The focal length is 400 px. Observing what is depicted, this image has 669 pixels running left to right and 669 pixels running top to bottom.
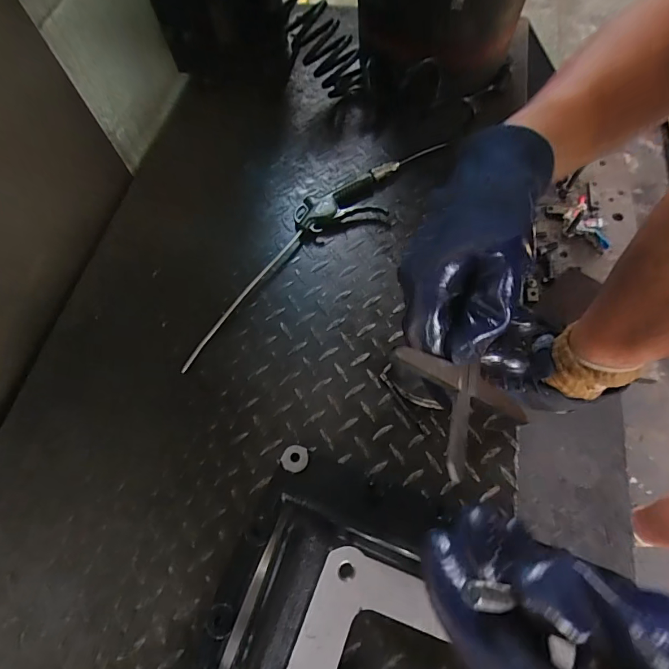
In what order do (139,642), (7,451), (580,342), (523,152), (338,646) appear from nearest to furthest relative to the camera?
(338,646) → (523,152) → (580,342) → (139,642) → (7,451)

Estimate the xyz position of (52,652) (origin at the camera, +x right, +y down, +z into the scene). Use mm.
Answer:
(-283, 320, 400)

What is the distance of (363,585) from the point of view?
22.0 cm

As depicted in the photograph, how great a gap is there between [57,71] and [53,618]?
2.158 feet

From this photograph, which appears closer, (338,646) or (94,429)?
(338,646)

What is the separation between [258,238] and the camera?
1.972 ft

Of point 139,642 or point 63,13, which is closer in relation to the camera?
point 139,642

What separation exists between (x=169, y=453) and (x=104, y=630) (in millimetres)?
178

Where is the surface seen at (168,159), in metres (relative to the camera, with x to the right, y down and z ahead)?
(-0.292, -0.307, 0.699)

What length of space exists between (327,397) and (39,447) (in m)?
0.349

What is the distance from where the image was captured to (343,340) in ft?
1.741

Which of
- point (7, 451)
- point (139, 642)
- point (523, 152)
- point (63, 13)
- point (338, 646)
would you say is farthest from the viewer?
point (63, 13)

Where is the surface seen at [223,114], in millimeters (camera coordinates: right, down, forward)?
(-199, -394, 713)

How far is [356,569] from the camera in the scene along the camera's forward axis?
0.222m

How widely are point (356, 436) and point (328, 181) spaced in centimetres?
40.7

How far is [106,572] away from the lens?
427 millimetres

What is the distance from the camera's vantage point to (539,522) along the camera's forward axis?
26.89 inches

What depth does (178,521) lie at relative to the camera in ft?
1.466

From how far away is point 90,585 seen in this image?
42.2 cm

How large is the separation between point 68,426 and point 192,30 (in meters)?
0.678

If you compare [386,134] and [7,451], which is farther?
[386,134]

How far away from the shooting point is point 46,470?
1.532 ft

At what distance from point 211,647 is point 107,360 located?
35.1cm
